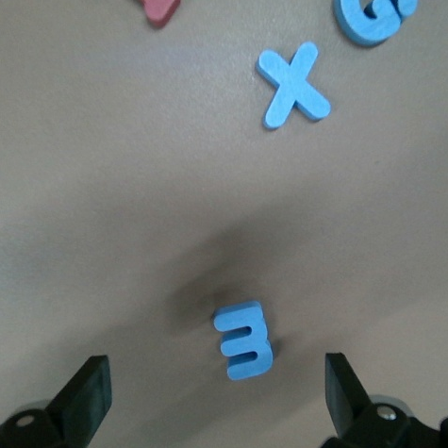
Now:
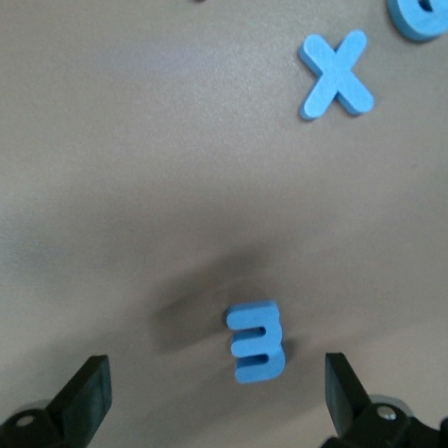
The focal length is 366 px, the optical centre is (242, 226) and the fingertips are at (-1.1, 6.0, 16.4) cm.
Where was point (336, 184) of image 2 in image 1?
[304, 186]
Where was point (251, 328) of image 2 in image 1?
[238, 329]
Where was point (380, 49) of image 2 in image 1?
[332, 57]
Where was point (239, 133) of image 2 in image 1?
[208, 148]
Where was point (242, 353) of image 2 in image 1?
[232, 352]
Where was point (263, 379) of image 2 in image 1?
[254, 375]
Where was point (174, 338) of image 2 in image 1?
[169, 341]
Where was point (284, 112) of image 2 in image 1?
[248, 124]
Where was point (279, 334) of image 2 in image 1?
[265, 332]
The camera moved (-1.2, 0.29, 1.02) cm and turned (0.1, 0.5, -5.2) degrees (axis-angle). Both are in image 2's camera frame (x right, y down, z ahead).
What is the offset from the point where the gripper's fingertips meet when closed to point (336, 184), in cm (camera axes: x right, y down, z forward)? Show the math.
Same point in image 1: (304, 186)
Lens distortion: small
Corrected for the turn = (304, 186) rotated by (-0.1, -0.5, 5.2) degrees = (304, 192)
Disparity in x = 304 − 336 = -32 px
Pixels from centre = 304 − 242 = 62 px
Depth = (focal length × move right − pixels from centre × move ahead) / disparity = (366 × (-1.2) − 62 × 1.02) / (-32) = (-439.2 − 63.24) / (-32) = -502.44 / (-32) = 15.7 cm
Right of the camera = (x − centre x) × depth / focal length = (336 − 242) × 15.7 / 366 = 4.0 cm
Down from the camera = (y − centre y) × depth / focal length = (184 − 226) × 15.7 / 366 = -1.8 cm
From the fingertips = (right, down, depth) − fingertips = (4.0, -1.8, 15.7) − (-1.1, 6.0, 16.4) = (5.1, -7.8, -0.7) cm
Between the fingers? no
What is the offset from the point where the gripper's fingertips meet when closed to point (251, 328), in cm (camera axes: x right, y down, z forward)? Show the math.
Same point in image 1: (238, 329)
Lens distortion: small
Corrected for the turn = (238, 329) rotated by (-0.1, -0.5, 5.2) degrees = (225, 329)
Disparity in x = 225 − 251 = -26 px
Pixels from centre = 225 − 242 = -17 px
Depth = (focal length × move right − pixels from centre × move ahead) / disparity = (366 × (-1.2) − (-17) × 1.02) / (-26) = (-439.2 − (-17.34)) / (-26) = -421.86 / (-26) = 16.2 cm
Right of the camera = (x − centre x) × depth / focal length = (251 − 242) × 16.2 / 366 = 0.4 cm
Down from the camera = (y − centre y) × depth / focal length = (328 − 226) × 16.2 / 366 = 4.5 cm
From the fingertips = (right, down, depth) − fingertips = (0.4, 4.5, 16.2) − (-1.1, 6.0, 16.4) = (1.5, -1.5, -0.2) cm
Between the fingers? maybe
